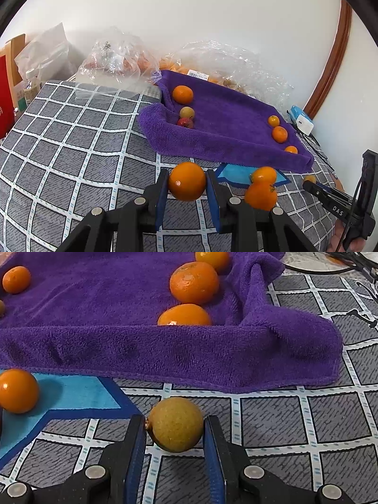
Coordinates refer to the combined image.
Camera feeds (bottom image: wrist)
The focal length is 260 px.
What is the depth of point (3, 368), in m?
0.19
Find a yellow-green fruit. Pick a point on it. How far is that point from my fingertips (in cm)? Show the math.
Where the fingertips would meet: pixel (176, 428), depth ≈ 12.9 cm
Yellow-green fruit: pixel (176, 423), depth ≈ 10.9 cm
Ahead = object depth - fingertip depth = 10.9 - 12.9 = -2.0 cm
Right of the fingertips ≈ 0.0 cm
Down from the fingertips ≈ -0.8 cm
Distance = sqrt(ahead^2 + right^2 + down^2) = sqrt((-2.0)^2 + 0.0^2 + (-0.8)^2) = 2.2 cm
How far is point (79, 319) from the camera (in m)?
0.22
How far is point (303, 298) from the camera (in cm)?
21.5
